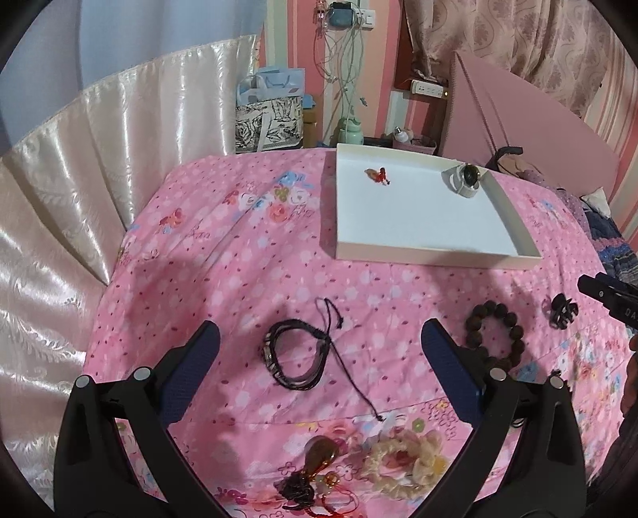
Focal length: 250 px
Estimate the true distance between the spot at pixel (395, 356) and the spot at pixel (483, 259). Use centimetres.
18.1 cm
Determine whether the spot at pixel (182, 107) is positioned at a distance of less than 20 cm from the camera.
No
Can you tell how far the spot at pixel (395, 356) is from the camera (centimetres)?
22.4 cm
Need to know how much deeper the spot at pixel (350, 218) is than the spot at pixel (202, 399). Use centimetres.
15.6 cm
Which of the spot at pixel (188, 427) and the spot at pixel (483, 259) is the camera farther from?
The spot at pixel (483, 259)
